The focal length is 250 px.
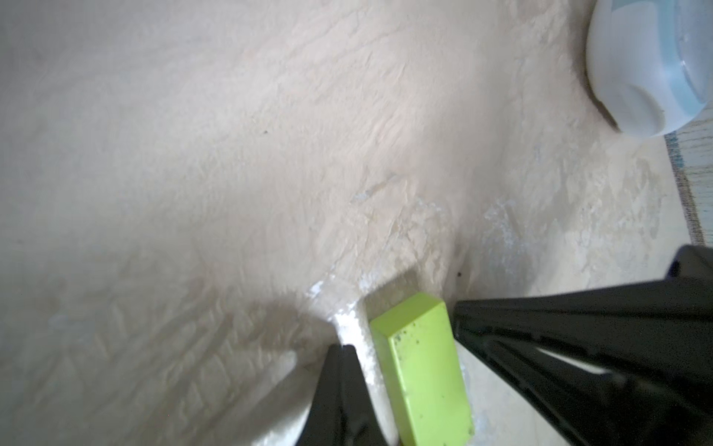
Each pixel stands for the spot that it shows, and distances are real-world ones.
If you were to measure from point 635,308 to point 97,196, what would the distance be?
0.168m

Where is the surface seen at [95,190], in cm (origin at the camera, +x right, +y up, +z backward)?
(-6.6, 0.7, -6.6)

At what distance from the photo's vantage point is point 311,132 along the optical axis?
9.1 centimetres

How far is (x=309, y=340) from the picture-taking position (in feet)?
0.293

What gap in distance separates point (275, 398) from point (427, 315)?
0.061m

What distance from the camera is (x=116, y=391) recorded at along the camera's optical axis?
68 mm

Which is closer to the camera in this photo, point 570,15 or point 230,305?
point 230,305

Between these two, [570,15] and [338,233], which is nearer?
[338,233]

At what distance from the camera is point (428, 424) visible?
0.097 m

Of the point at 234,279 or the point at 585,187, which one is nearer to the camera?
the point at 234,279

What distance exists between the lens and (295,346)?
8.7 cm

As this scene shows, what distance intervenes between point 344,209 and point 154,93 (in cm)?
6.7

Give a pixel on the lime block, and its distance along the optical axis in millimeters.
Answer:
(420,370), 95 millimeters

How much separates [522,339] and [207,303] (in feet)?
0.381

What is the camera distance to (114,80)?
0.223ft

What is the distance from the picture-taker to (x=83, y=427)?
65mm

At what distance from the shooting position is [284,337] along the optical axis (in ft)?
0.281

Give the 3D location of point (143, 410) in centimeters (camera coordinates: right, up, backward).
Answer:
(-5.7, -5.1, -7.0)

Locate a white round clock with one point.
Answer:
(648, 65)
